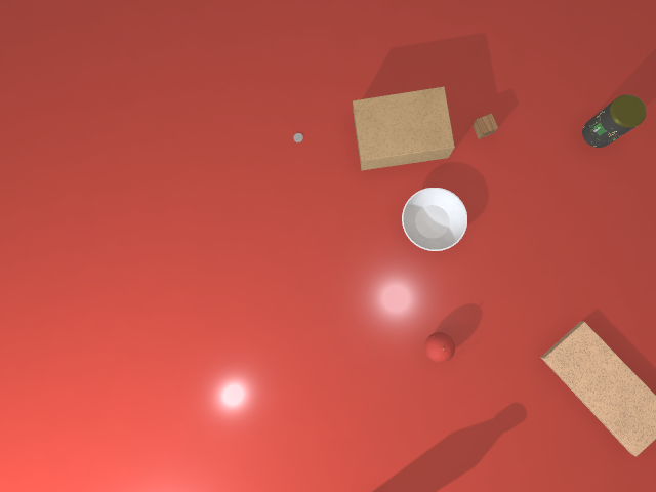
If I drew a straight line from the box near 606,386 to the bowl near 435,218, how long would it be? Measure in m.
0.47 m
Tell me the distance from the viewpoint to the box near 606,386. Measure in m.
0.91 m
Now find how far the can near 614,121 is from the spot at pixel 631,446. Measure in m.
0.63 m
